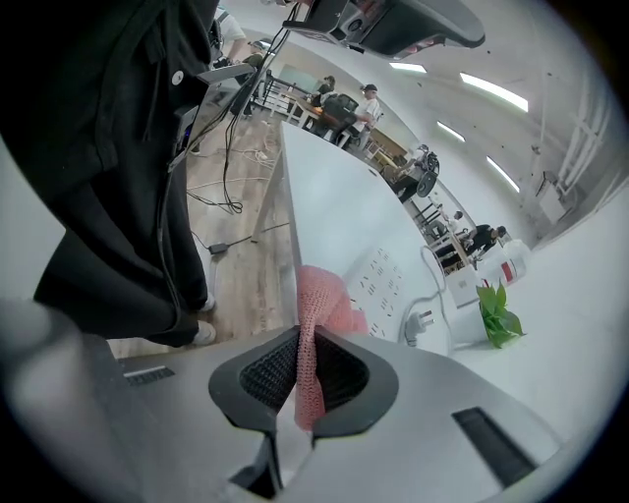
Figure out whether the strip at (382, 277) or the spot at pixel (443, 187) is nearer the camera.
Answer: strip at (382, 277)
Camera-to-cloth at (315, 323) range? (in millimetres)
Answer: 101
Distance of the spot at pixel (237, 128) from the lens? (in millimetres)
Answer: 1957
